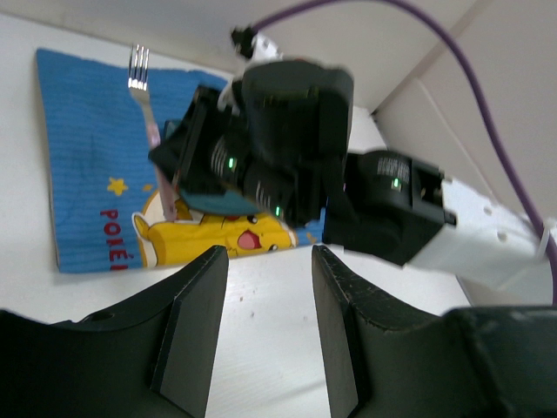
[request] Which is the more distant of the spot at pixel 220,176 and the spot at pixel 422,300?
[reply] The spot at pixel 422,300
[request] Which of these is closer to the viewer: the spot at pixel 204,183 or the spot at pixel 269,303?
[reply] The spot at pixel 204,183
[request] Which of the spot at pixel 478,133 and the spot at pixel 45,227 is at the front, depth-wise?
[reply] The spot at pixel 45,227
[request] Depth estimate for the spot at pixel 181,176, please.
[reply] 12.0 inches
